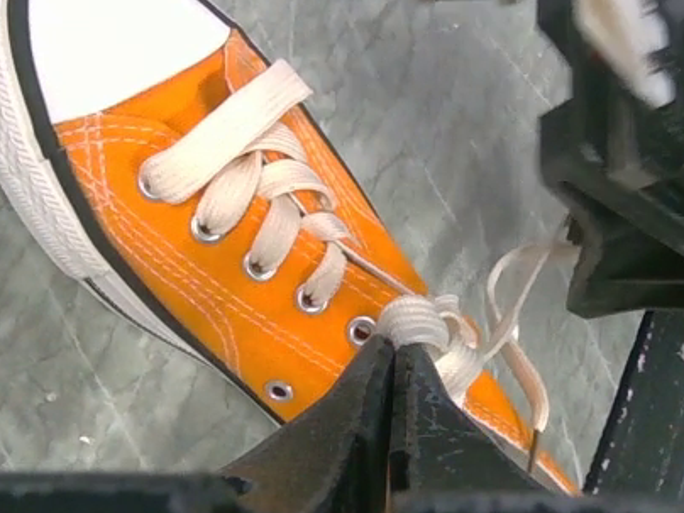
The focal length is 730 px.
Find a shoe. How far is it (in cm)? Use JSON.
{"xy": [192, 202], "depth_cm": 18.8}
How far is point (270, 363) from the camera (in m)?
0.199
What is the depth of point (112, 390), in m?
0.210
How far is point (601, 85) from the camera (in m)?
0.178
